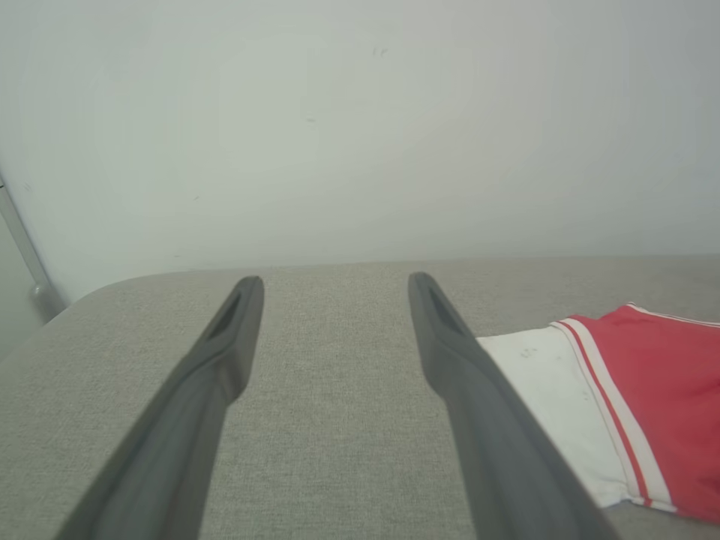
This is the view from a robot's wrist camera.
Query: Who's farther from the camera here, the surface at (x=586, y=436) or the surface at (x=3, y=185)?
Result: the surface at (x=3, y=185)
Query: Report the depth value at the surface at (x=284, y=424). Measure in m.
Result: 0.253 m
Query: distance camera the surface at (x=686, y=354)
Measure in m.
Result: 0.272 m
Query: How far away from the viewer does the surface at (x=94, y=324) sit, in m?
Result: 0.382 m
Query: Which of the surface at (x=447, y=265) or the surface at (x=476, y=226) is the shorter distance from the camera?
Result: the surface at (x=447, y=265)
